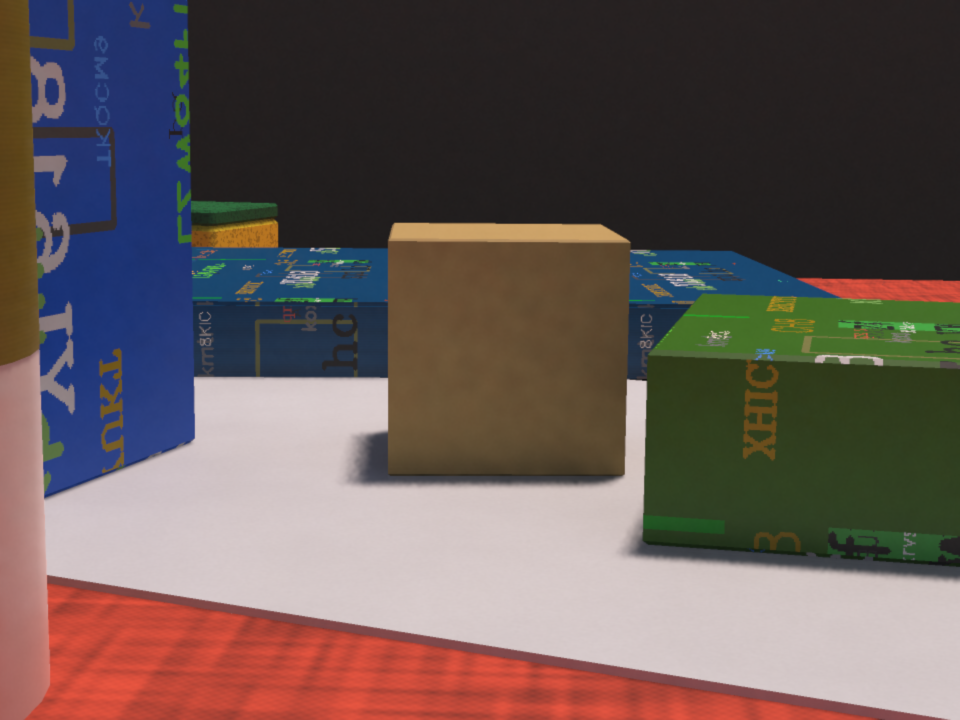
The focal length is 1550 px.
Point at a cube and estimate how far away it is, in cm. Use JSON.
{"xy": [507, 349], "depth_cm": 28.3}
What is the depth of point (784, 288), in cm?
43.7
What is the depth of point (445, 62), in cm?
88.6
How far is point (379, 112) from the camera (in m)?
0.893
